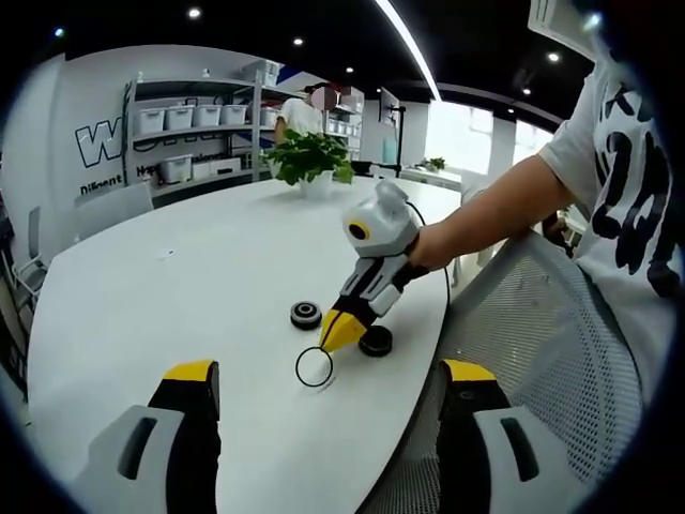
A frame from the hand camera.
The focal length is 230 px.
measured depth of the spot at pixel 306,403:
203 mm
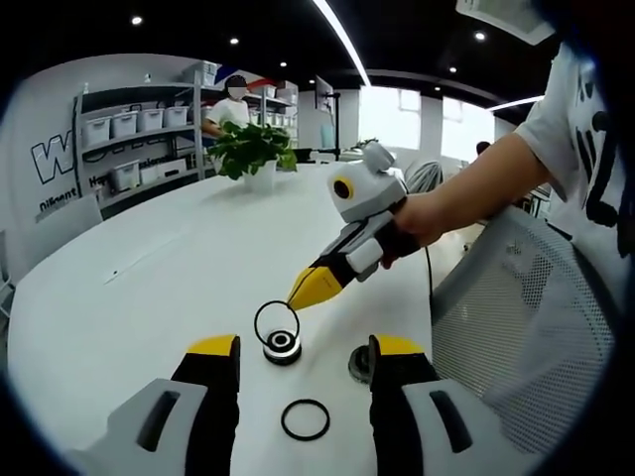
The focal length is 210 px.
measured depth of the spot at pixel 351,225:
257 mm
